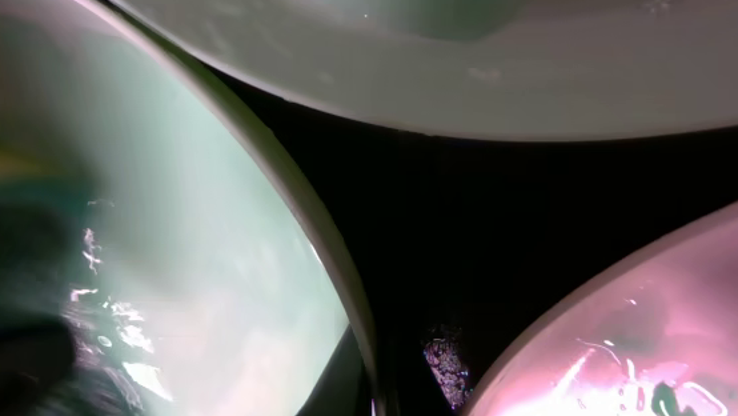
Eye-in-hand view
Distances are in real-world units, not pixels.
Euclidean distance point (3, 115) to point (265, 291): 3.4 inches
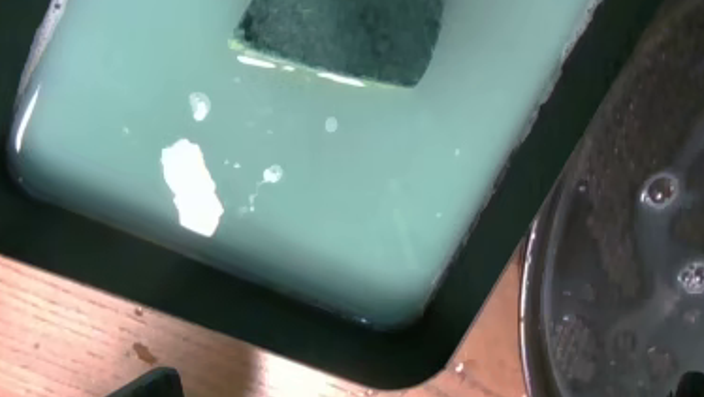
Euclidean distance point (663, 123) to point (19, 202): 9.8 inches
